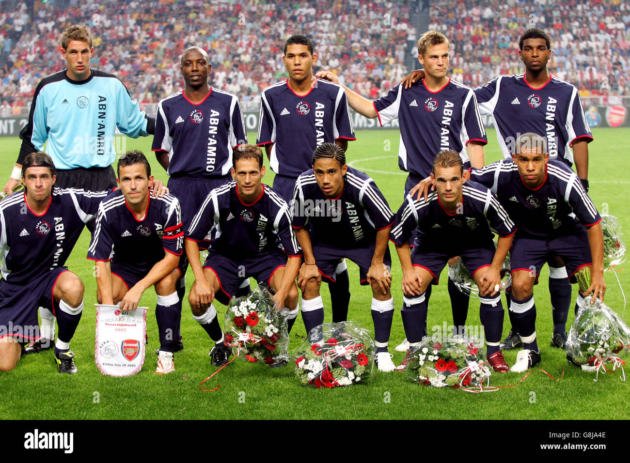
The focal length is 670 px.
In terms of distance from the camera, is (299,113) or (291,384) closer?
(291,384)

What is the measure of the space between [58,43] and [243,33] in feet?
28.2

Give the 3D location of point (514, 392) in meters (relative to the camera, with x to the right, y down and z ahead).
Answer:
(1.28, 1.03, 4.32)

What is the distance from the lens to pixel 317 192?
491 centimetres

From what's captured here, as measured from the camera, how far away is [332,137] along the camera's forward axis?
558 centimetres

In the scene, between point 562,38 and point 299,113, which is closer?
point 299,113

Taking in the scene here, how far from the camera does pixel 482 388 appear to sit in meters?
4.38

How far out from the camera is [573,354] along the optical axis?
4691 mm

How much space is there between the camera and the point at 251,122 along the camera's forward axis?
23.5 meters

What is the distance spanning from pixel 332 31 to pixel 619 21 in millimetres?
13152

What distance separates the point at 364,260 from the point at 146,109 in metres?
23.0

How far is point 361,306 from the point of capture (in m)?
6.60

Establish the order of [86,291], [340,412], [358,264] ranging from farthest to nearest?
[86,291] > [358,264] > [340,412]

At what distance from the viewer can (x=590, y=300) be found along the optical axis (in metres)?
4.78

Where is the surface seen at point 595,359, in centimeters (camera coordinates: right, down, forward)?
(191, 87, 460)

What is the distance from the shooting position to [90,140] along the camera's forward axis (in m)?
5.77

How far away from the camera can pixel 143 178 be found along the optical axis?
4910 millimetres

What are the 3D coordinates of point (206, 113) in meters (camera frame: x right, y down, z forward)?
(-0.92, -0.99, 5.68)

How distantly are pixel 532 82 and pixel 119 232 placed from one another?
3.59m

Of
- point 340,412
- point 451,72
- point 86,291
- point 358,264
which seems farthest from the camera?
point 451,72

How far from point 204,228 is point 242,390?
4.03ft

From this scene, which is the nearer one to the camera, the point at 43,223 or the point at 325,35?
the point at 43,223

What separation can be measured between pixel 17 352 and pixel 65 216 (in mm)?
1069
